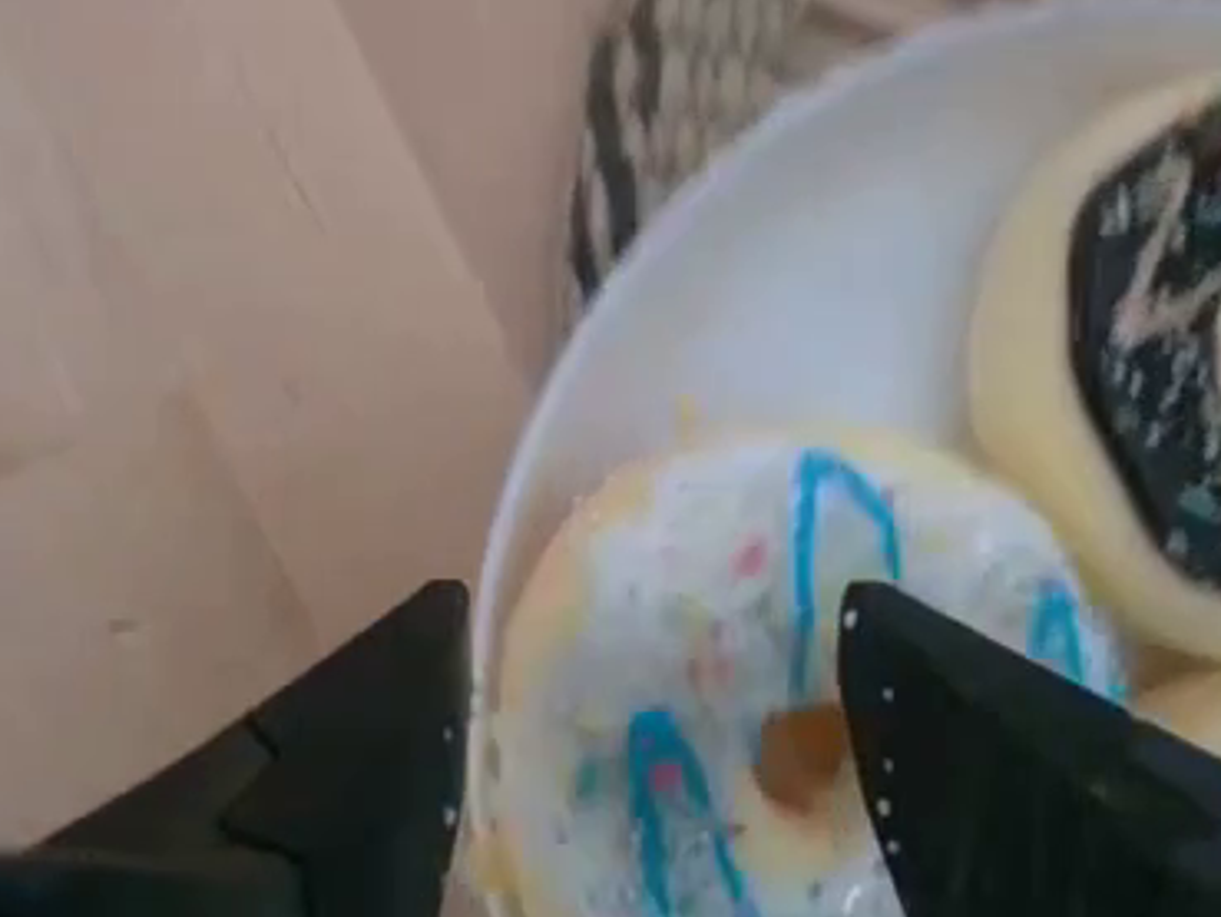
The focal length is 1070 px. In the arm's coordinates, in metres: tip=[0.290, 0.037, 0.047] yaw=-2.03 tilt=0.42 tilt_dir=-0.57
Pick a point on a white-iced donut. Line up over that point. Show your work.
White-iced donut: at (689, 855)
Going straight down, the gripper lands at: (670, 630)
Gap right in the image ≈ 0.003 m
Gap up in the image ≈ -0.025 m
Image right, in the arm's axes = (cos(yaw), sin(yaw)) = (cos(-2.03), sin(-2.03)) = (-0.443, -0.896)
Image up, in the arm's axes = (-sin(yaw), cos(yaw)) = (0.896, -0.443)
Move = gap right × image right + gap up × image up = 0.003 × (-0.443, -0.896) + (-0.025) × (0.896, -0.443) = (-0.024, 0.008) m
New position = tip + move = (0.290, 0.037) + (-0.024, 0.008) = (0.266, 0.045) m
Length of the move = √((-0.024)² + 0.008²) = 0.025 m
Lined up already (within 0.02 m)? 0.025 ≥ 0.02, so no
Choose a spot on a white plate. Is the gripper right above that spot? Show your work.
White plate: at (779, 316)
Going straight down, the gripper lands at: (670, 630)
Gap right in the image ≈ 0.020 m
Gap up in the image ≈ 0.040 m
Image right, in the arm's axes = (cos(yaw), sin(yaw)) = (cos(-2.03), sin(-2.03)) = (-0.443, -0.896)
Image up, in the arm's axes = (-sin(yaw), cos(yaw)) = (0.896, -0.443)
Move = gap right × image right + gap up × image up = 0.020 × (-0.443, -0.896) + 0.040 × (0.896, -0.443) = (0.027, -0.036) m
New position = tip + move = (0.290, 0.037) + (0.027, -0.036) = (0.317, 0.001) m
Length of the move = √(0.027² + (-0.036)²) = 0.045 m
Lined up (within 0.02 m)? 0.045 ≥ 0.02, so no
